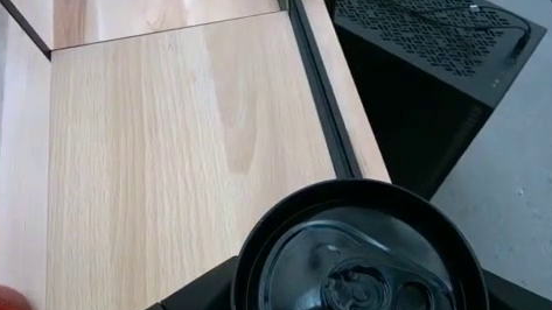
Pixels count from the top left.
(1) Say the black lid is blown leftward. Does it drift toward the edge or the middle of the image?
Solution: the middle
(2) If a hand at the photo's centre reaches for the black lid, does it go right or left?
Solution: right
